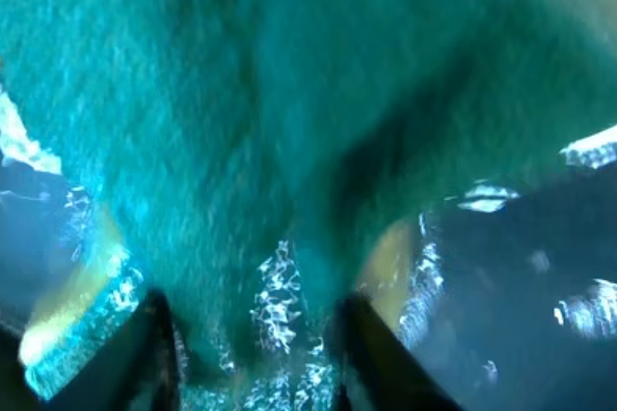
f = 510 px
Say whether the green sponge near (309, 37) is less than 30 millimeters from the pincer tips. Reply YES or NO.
NO

